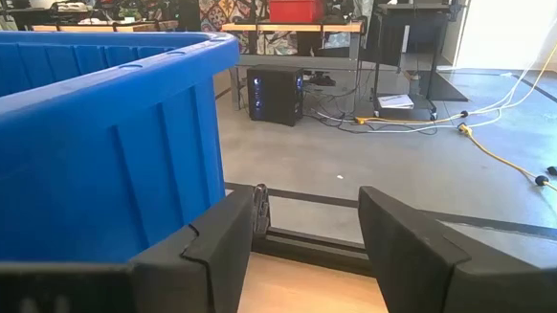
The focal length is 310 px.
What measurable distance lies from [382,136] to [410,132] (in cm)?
25.9

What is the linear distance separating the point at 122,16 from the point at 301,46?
1.820 meters

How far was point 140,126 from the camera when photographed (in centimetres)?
14.2

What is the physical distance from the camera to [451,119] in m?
2.821

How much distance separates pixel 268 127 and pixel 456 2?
176.5cm

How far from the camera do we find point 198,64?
0.167 meters

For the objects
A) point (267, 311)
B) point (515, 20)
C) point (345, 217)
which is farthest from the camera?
point (515, 20)

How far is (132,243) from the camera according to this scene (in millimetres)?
149

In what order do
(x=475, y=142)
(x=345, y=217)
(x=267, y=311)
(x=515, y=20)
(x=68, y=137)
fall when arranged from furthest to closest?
(x=515, y=20) → (x=475, y=142) → (x=345, y=217) → (x=267, y=311) → (x=68, y=137)

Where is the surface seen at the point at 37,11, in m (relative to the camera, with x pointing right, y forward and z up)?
(-2.468, 3.125, 1.482)

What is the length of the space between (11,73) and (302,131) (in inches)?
96.36

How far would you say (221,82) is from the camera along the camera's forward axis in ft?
13.548

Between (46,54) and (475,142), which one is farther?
(475,142)

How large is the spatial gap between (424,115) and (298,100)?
1.159m

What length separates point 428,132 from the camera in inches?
102.74

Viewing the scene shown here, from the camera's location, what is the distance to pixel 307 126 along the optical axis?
109.82 inches

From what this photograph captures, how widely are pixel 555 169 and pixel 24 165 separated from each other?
2.655 meters

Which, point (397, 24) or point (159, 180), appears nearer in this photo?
point (159, 180)

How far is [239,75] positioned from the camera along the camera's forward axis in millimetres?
3090

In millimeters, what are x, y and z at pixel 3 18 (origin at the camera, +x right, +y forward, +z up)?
(-2902, 3222, 1453)

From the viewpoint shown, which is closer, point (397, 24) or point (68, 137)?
point (68, 137)

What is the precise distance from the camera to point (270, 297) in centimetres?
28.0

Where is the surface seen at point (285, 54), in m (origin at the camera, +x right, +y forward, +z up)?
(0.073, 3.172, 1.055)
